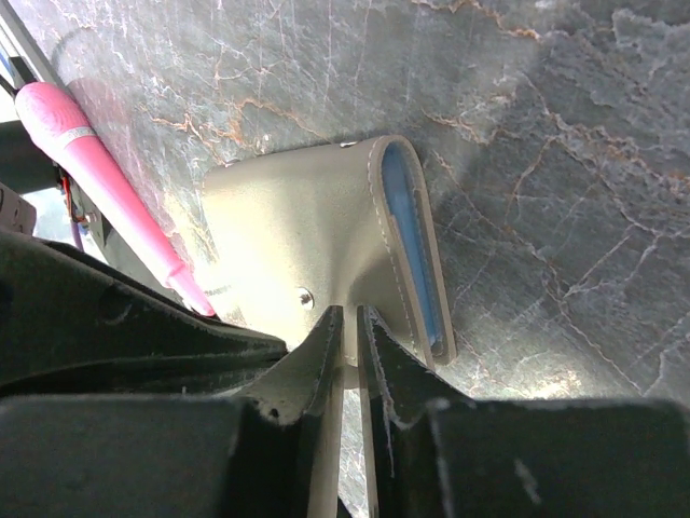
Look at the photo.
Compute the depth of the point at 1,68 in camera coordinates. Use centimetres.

51.2 cm

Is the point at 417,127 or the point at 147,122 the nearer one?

the point at 417,127

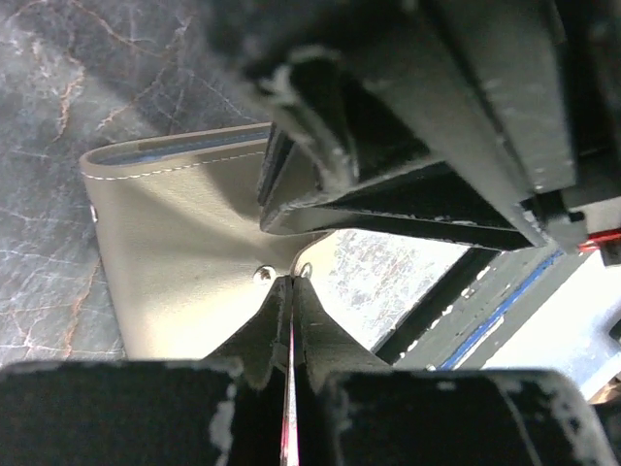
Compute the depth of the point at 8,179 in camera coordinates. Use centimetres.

11.3 cm

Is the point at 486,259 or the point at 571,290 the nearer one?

the point at 486,259

